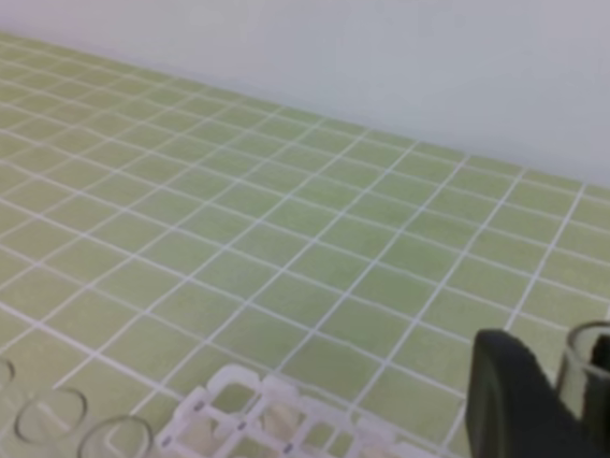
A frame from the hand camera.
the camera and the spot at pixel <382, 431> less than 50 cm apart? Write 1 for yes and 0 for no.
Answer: 1
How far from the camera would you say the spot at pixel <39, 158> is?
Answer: The z-distance from the camera to the spot at pixel <39, 158> is 55.7 cm.
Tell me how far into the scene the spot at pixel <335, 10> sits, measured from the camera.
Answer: From the lens, the spot at pixel <335, 10> is about 58.1 cm away.
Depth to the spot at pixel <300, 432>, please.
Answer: The camera is separated from the spot at pixel <300, 432> by 32.0 cm.
